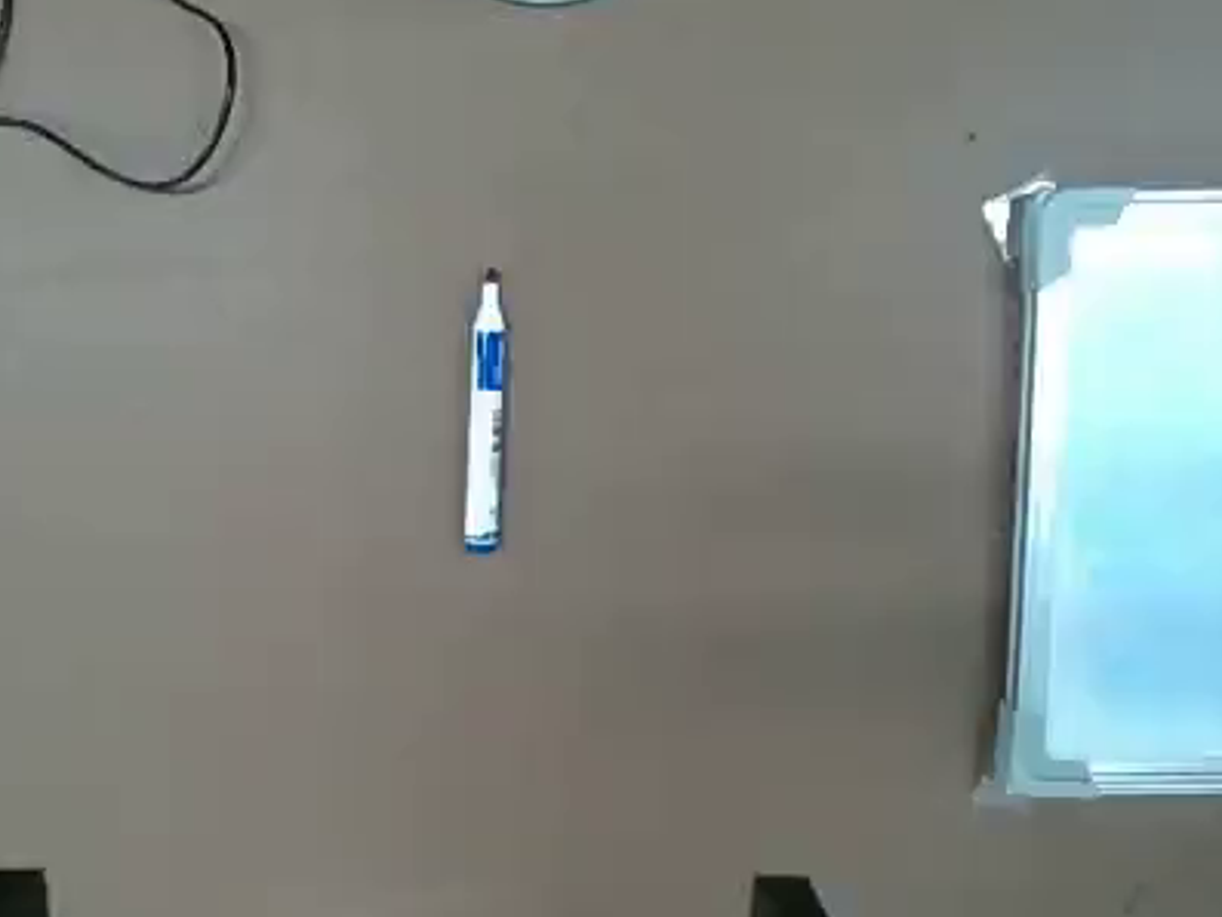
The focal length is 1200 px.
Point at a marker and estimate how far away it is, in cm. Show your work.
Position in the image: (487, 327)
Opposite edges: (481, 552), (491, 269)
Size in pixels = sqrt((491 - 481)**2 + (552 - 269)**2) = 283 px
Physical size ~ 13.8 cm
Distance from the camera = focal length * physical size / size in pixels = 1200 * 13.8 / 283 = 58.5 cm
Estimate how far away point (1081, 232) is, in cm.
56.1
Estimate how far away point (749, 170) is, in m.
0.571
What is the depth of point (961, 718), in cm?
60.0
